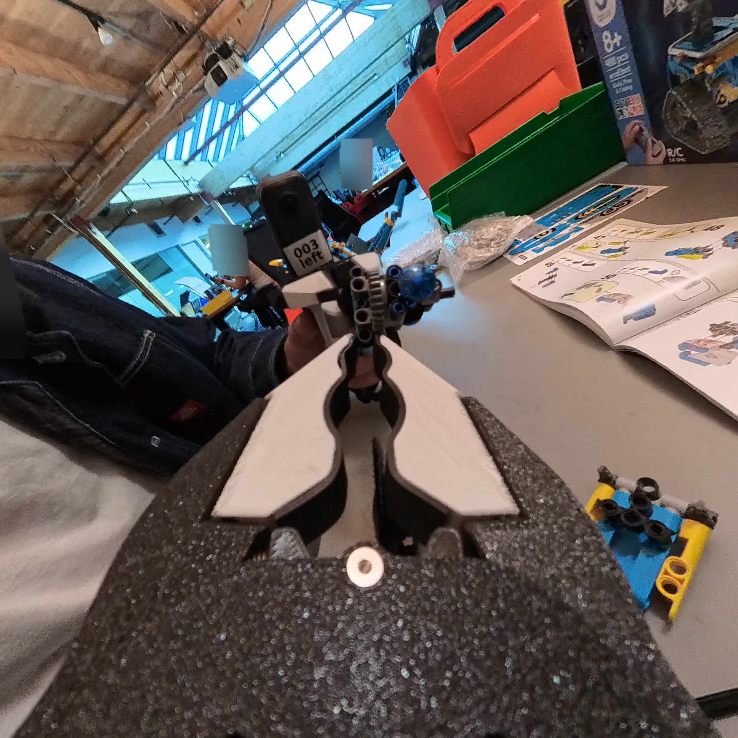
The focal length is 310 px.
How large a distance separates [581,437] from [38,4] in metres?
4.945

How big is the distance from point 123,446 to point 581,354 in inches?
16.38

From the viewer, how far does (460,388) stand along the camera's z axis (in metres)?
0.285

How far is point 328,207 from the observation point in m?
2.964

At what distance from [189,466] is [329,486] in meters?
0.034

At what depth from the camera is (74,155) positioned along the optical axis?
4.093 meters

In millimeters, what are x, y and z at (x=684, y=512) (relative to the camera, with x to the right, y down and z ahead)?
(132, 60, 129)

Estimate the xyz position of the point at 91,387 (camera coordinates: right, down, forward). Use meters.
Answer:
(-0.268, 0.018, 0.300)

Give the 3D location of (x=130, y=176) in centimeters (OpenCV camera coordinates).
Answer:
(-343.3, -276.4, 444.9)

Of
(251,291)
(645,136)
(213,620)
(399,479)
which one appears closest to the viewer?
(213,620)

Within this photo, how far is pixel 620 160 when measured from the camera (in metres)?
0.474

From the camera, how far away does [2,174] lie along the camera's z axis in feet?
12.029

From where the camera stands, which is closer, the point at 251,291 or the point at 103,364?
the point at 103,364

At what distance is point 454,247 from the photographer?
46.7 centimetres

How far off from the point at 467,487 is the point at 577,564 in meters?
0.022

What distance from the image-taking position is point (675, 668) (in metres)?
0.110

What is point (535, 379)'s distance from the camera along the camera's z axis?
0.244m

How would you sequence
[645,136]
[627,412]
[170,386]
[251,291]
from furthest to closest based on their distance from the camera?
[251,291] > [645,136] > [170,386] > [627,412]

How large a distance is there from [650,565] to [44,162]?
5.965 meters

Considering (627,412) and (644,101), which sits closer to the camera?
(627,412)

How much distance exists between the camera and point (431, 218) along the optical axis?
2.261ft

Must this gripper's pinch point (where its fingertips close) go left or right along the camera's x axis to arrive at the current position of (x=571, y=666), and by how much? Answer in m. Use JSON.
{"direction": "right", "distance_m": 0.028}

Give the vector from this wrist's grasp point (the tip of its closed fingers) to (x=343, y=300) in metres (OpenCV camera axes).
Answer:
(-0.016, -0.031, 0.053)

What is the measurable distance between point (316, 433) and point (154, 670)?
0.050 meters

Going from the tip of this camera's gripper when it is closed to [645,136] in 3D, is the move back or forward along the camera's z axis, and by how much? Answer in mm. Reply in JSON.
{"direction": "forward", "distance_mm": 241}

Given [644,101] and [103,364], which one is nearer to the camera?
[103,364]

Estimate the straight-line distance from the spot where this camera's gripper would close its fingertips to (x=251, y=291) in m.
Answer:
3.731
